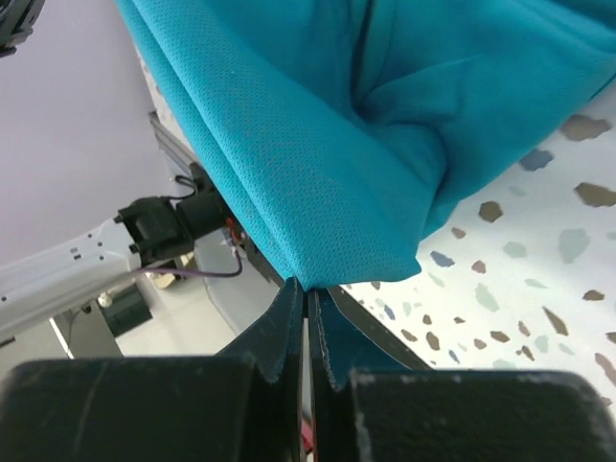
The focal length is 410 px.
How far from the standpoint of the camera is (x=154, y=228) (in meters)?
0.554

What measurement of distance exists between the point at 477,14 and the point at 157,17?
13.3 cm

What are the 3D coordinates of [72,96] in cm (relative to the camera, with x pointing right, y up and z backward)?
(-39.6, 22.6, -69.0)

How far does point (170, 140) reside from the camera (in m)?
0.756

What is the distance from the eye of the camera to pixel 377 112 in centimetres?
23.3

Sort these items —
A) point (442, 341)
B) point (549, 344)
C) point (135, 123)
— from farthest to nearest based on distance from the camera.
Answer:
1. point (135, 123)
2. point (442, 341)
3. point (549, 344)

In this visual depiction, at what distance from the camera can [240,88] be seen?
0.463 ft

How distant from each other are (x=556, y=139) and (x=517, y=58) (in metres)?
0.039

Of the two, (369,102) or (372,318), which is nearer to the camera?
(369,102)

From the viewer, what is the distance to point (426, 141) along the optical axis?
0.677ft

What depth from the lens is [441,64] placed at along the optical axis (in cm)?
20.0

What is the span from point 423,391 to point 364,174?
0.121m

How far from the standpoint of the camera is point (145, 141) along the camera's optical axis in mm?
806

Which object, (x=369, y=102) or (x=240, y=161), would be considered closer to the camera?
(x=240, y=161)

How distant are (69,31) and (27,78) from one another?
0.099 meters

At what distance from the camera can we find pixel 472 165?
200mm

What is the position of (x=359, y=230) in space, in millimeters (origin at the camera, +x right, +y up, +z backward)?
(16, 0, -133)

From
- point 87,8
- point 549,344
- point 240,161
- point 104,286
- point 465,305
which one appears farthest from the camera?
point 87,8

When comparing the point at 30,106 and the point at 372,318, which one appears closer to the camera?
the point at 372,318

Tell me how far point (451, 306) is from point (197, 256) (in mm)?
844

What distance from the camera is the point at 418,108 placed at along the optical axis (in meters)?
0.211

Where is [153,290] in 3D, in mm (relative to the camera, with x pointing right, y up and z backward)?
(-1388, -530, -3686)

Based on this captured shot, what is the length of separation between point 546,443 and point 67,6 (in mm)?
790
